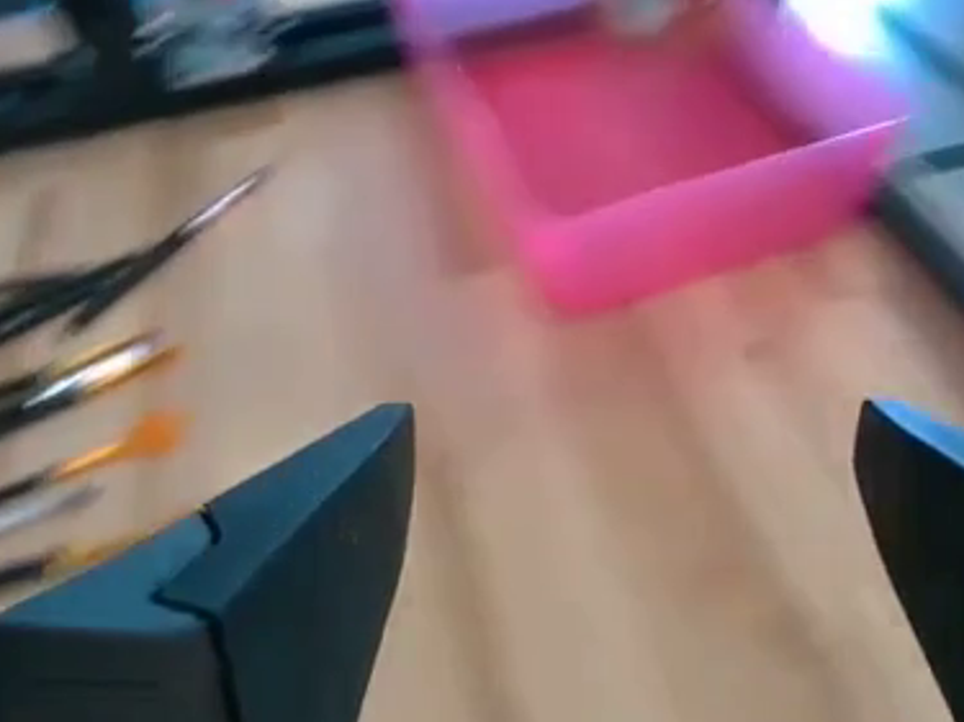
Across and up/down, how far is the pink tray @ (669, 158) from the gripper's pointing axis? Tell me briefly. Move 40 millimetres right and 32 millimetres down.
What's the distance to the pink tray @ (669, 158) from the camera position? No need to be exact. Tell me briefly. It's roughly 458 millimetres from the lens.
